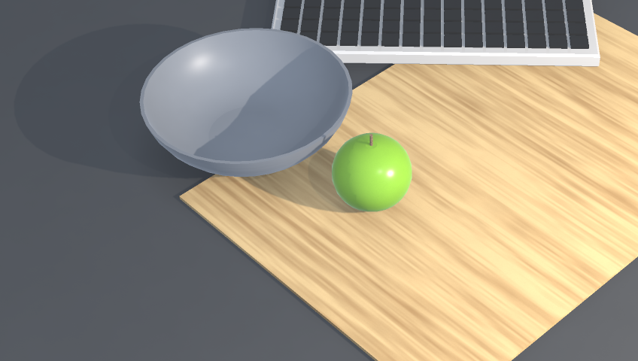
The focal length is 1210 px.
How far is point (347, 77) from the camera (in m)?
1.024
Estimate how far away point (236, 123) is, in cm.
105.6
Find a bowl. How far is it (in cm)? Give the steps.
Pixel: (246, 101)
Opposite edges: (140, 102), (350, 102)
Size in the image = 350 - 140 = 210 px
Actual size ≈ 17.5 cm
Distance = focal length * actual size / size in the image = 1210 * 17.5 / 210 = 100.8 cm
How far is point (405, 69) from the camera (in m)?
1.108
